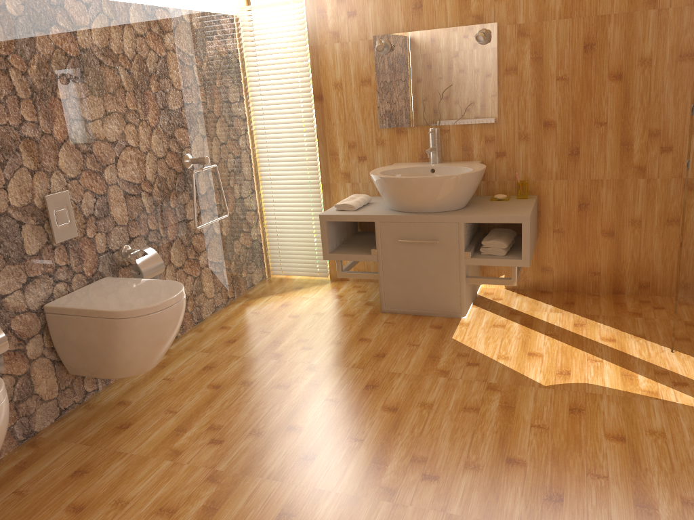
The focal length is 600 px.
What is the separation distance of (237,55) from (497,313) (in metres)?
2.20

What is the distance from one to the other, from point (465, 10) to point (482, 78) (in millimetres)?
370

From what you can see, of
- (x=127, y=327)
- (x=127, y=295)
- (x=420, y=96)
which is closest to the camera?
(x=127, y=327)

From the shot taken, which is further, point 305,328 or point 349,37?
point 349,37

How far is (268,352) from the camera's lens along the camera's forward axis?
3.03 meters

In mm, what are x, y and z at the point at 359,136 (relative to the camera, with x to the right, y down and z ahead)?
(76, -755, 3666)

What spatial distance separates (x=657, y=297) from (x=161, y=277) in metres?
2.68

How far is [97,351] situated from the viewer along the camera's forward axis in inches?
94.2

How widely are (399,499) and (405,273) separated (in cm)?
155

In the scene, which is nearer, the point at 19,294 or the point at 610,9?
the point at 19,294

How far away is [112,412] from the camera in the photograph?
2.57 metres

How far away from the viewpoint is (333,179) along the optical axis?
3813mm

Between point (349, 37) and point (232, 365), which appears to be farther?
point (349, 37)

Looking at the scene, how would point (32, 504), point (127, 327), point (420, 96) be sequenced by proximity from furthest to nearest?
point (420, 96), point (127, 327), point (32, 504)

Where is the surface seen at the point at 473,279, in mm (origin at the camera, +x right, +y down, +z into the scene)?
(671, 106, 3189)

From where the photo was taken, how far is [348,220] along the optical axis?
3.31m

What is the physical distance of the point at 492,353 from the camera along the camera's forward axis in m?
2.82

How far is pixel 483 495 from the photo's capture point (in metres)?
1.89

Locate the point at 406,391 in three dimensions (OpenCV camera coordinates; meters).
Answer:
(0.25, 0.56, 2.55)

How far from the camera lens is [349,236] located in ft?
12.2

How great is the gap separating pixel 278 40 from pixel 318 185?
92cm

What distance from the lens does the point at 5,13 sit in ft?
7.32

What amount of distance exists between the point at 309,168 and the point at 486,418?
6.89 feet
